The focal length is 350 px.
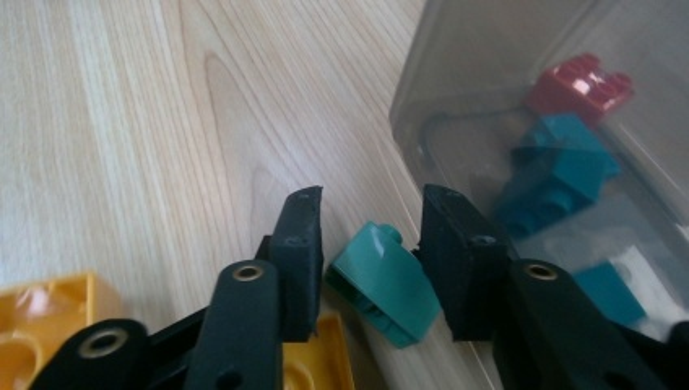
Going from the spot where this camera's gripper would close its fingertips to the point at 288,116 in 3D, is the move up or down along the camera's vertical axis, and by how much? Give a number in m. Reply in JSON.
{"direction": "up", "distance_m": 0.037}

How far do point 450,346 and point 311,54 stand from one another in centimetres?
13.0

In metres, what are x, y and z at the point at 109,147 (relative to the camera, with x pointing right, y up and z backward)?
(-0.077, 0.016, -0.115)

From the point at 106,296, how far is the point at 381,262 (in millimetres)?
65

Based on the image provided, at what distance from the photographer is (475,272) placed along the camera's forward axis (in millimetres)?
67

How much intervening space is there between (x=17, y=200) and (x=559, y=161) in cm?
16.0

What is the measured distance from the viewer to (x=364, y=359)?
0.101 metres

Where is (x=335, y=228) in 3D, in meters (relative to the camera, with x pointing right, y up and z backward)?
(-0.003, -0.011, -0.119)

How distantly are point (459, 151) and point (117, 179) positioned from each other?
11.9 centimetres

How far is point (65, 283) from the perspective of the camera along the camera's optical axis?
7.3 cm

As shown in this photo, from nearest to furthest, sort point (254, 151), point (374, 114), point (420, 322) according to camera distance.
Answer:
point (420, 322) → point (254, 151) → point (374, 114)

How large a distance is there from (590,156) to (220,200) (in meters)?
0.119

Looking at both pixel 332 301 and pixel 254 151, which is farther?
pixel 254 151

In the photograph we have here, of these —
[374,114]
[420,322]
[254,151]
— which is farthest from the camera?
[374,114]

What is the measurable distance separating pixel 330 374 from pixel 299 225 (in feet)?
0.134

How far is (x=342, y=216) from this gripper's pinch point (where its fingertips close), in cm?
1.3

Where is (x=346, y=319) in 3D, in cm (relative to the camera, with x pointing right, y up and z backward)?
(0.1, -3.6, -10.1)

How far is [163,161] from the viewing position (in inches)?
4.60

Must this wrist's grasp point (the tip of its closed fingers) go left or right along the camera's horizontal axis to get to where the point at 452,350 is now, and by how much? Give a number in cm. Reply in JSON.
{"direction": "right", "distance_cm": 2.5}

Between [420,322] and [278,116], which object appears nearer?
[420,322]

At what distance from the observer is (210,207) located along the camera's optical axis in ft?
0.370

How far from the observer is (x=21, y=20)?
13.3 centimetres

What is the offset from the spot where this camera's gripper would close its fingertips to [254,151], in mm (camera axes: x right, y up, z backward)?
(-41, 22, -15)

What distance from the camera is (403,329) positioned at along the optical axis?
0.085 meters

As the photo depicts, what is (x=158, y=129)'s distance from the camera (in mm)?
123

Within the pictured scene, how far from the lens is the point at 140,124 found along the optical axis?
0.122 metres

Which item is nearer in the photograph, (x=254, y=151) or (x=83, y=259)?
(x=83, y=259)
